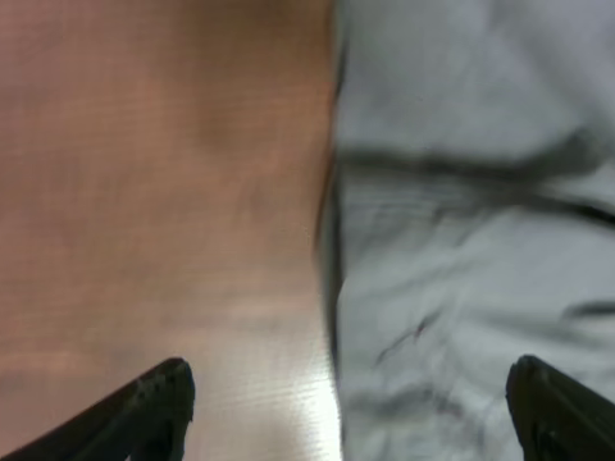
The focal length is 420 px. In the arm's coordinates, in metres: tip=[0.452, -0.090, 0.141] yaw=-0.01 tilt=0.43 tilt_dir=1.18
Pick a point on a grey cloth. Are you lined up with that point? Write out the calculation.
Grey cloth: pixel (564, 97)
Going straight down, the gripper lands at: (308, 273)
Error right in the image ≈ 0.157 m
Error up in the image ≈ 0.107 m
Image right, in the arm's axes = (cos(yaw), sin(yaw)) = (cos(-0.01), sin(-0.01)) = (1.000, -0.010)
Image up, in the arm's axes = (-sin(yaw), cos(yaw)) = (0.010, 1.000)
Move = error right × image right + error up × image up = 0.157 × (1.000, -0.010) + 0.107 × (0.010, 1.000) = (0.158, 0.105) m
New position = tip + move = (0.452, -0.090) + (0.158, 0.105) = (0.610, 0.015) m
Length of the move = √(0.158² + 0.105²) = 0.190 m
Lined up (within 0.02 m)? 0.190 ≥ 0.02, so no
